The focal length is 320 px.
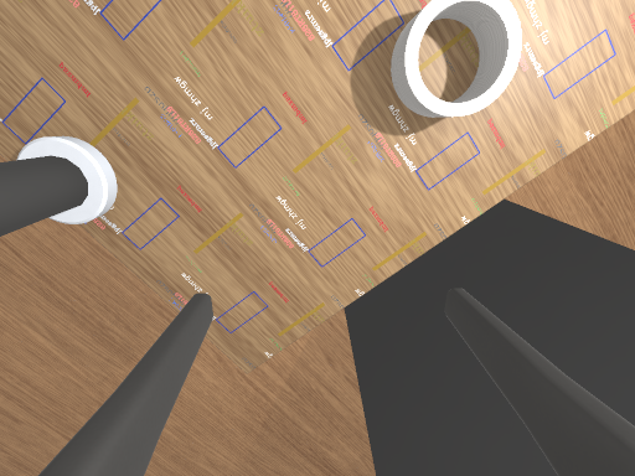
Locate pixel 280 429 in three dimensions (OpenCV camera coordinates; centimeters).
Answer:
(-18.0, 94.4, 156.1)

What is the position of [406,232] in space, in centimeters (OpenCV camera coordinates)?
(10.4, -0.7, 37.2)

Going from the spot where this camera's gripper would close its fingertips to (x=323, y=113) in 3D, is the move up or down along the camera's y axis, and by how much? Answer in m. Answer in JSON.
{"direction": "up", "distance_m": 0.154}

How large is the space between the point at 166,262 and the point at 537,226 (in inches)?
33.32

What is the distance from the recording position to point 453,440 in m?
0.538

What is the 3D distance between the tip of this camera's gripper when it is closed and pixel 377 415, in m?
0.662

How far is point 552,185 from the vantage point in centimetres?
117.2

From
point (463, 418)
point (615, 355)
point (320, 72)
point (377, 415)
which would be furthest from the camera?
point (377, 415)

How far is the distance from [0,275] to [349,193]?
1563 mm

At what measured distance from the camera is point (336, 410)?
1.529 metres

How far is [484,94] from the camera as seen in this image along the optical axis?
27.8cm

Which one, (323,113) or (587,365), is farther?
(587,365)

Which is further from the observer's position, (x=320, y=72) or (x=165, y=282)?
(x=165, y=282)

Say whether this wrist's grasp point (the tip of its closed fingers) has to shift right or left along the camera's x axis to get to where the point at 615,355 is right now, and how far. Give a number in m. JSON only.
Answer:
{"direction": "right", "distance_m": 0.448}

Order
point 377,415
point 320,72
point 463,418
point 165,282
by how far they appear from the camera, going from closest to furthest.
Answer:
point 320,72
point 165,282
point 463,418
point 377,415

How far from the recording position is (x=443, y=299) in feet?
2.672

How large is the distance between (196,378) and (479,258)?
4.222 ft

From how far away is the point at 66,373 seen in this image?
1.410 m

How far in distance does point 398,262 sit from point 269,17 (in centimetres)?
28.9

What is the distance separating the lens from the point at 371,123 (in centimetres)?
32.9

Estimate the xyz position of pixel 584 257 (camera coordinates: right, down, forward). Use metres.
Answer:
(0.543, 0.039, 0.644)

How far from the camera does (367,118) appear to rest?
1.075 feet

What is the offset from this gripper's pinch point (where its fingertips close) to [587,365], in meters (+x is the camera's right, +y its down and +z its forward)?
(0.417, 0.173, 0.369)

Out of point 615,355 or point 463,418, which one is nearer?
point 615,355

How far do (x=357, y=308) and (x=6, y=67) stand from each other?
0.941 metres

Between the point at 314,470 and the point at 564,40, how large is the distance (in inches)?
78.04

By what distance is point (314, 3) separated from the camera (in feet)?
0.958
